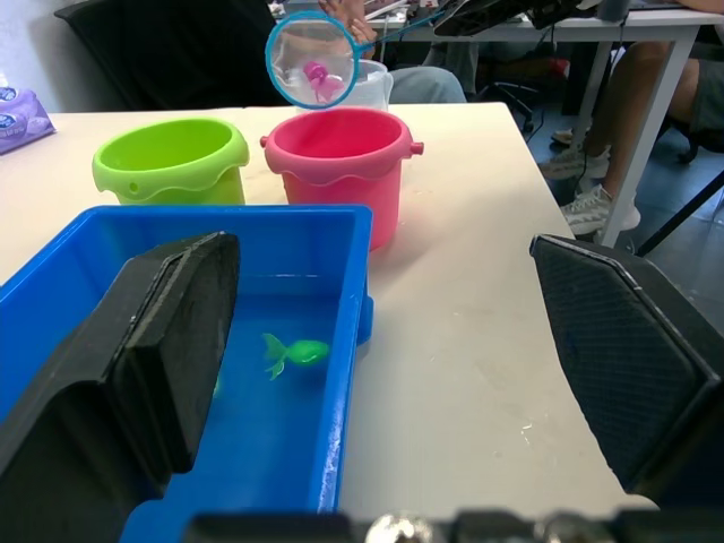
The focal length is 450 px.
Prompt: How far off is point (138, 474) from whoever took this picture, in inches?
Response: 2.5 inches

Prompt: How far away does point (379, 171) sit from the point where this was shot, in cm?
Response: 31.8 centimetres

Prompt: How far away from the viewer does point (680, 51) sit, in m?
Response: 0.993 metres

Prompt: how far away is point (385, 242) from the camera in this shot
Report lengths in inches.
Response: 15.1 inches

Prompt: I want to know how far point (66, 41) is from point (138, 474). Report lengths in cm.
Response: 111.0 centimetres

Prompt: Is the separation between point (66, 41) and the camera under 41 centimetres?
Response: no

